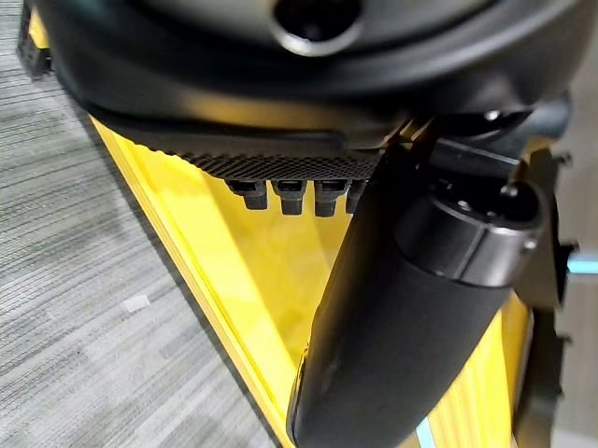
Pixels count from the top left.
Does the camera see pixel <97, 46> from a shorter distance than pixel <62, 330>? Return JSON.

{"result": true}

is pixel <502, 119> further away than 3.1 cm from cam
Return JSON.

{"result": true}

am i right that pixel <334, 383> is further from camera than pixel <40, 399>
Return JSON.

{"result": false}

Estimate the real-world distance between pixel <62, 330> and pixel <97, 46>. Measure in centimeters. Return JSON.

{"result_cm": 61.7}

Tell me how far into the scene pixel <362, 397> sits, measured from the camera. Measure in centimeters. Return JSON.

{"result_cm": 7.2}

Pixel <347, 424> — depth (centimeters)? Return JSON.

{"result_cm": 7.8}

